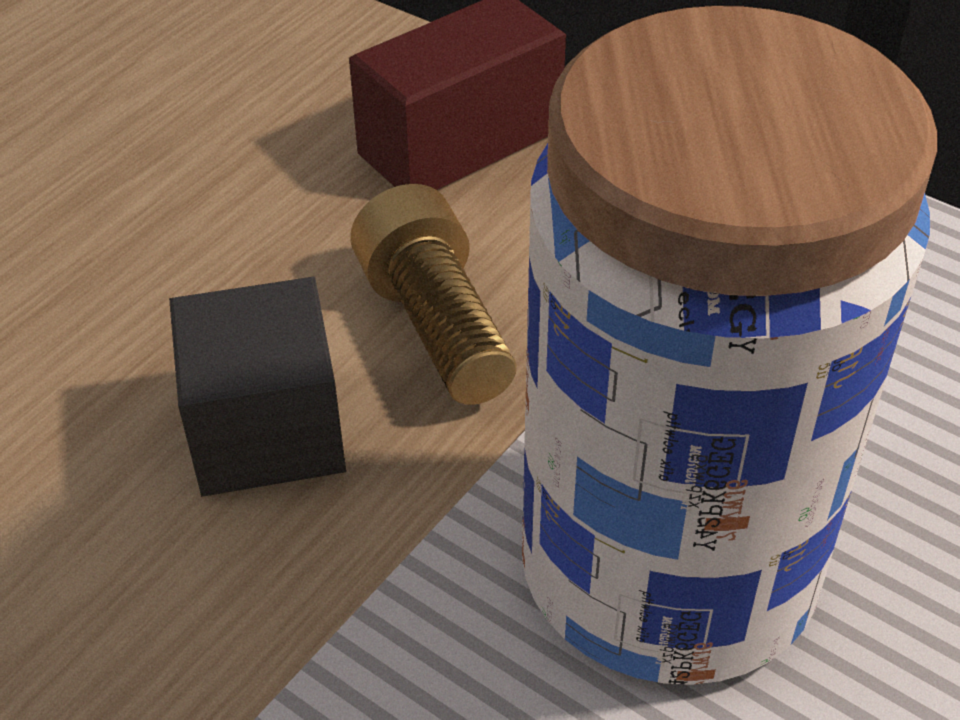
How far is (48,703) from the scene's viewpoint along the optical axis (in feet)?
1.04

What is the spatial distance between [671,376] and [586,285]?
0.071 feet

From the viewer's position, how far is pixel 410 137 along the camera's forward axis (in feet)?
1.36

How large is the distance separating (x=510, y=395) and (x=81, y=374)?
120 millimetres

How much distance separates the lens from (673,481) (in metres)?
0.26

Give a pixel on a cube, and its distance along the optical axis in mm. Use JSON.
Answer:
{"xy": [256, 386], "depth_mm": 332}

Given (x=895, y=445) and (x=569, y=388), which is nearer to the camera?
(x=569, y=388)

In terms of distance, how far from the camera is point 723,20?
0.26 metres

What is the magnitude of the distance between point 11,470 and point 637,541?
0.18 meters

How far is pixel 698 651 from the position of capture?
29.9 cm

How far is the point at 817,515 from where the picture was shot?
10.85 inches

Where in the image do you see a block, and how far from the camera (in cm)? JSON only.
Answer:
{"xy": [456, 92], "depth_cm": 41.6}

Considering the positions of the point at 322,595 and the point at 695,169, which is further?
the point at 322,595

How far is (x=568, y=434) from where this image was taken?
26.8 cm

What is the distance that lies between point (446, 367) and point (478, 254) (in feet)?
0.22

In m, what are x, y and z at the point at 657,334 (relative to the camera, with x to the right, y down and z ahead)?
(0.030, -0.004, 0.233)

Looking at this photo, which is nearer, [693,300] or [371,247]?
[693,300]

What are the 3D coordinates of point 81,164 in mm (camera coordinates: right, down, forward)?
(-130, -64, 450)

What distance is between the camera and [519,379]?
0.38 meters
